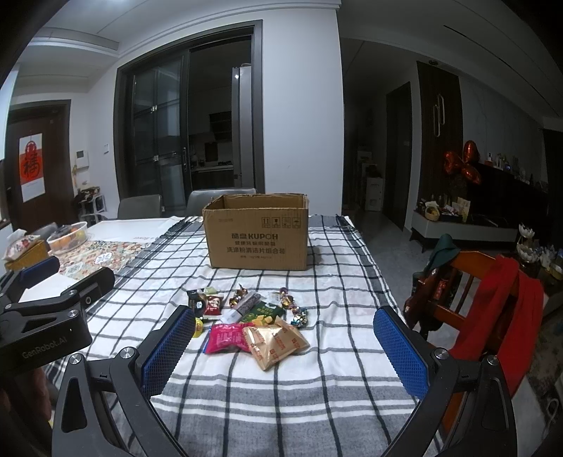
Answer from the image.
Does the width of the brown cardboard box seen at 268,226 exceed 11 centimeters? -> yes
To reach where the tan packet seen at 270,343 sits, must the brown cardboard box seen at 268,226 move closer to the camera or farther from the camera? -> closer
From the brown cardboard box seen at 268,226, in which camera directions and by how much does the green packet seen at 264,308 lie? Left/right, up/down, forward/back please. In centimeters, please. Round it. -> 0 centimeters left, 15 centimeters down and 9 centimeters back
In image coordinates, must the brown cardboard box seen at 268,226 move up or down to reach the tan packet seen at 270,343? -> down
